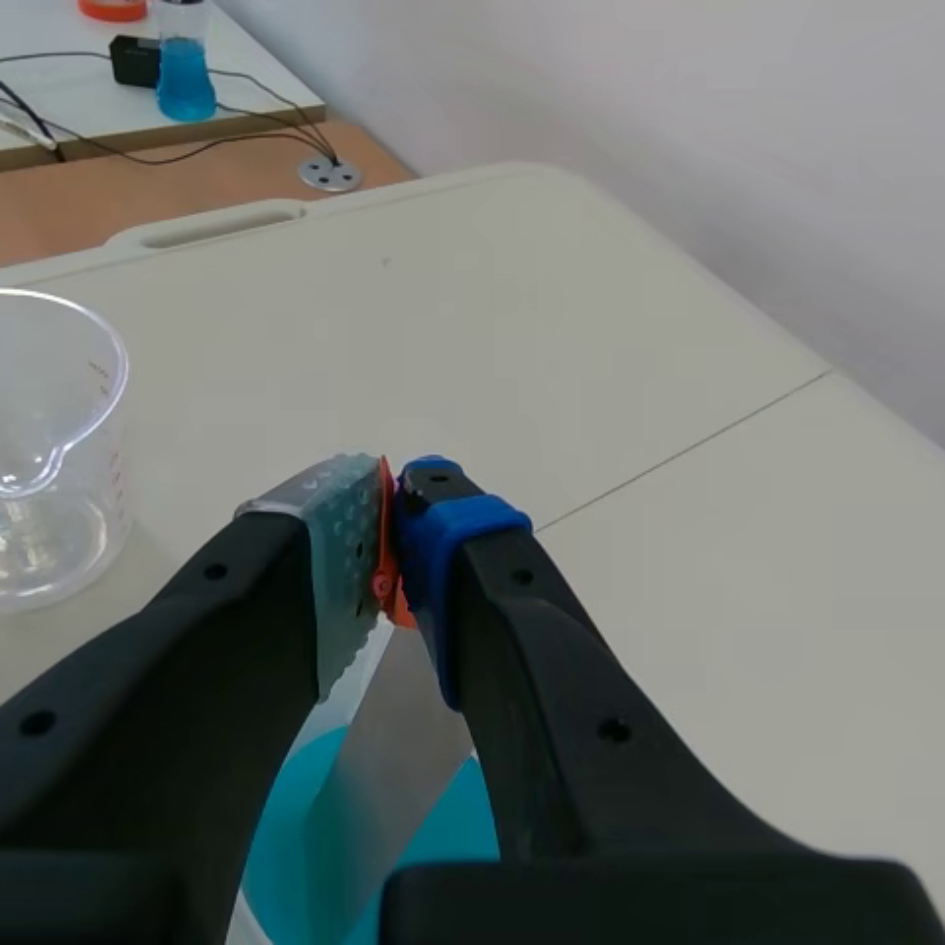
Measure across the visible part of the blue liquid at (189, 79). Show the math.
Actual span ≈ 5.6 cm
Endpoints: (160, 79), (209, 79)
Span in the image = 209 − 160 = 49 px
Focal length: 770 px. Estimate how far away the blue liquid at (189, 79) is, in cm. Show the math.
Depth = focal length × actual span / span in the image = 770 × 5.6 / 49 = 88.0 cm
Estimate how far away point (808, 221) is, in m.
0.588
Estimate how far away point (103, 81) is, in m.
0.933
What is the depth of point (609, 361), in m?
0.432
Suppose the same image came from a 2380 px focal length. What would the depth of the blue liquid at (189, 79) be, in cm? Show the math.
Depth = focal length × actual span / span in the image = 2380 × 5.6 / 49 = 272.0 cm
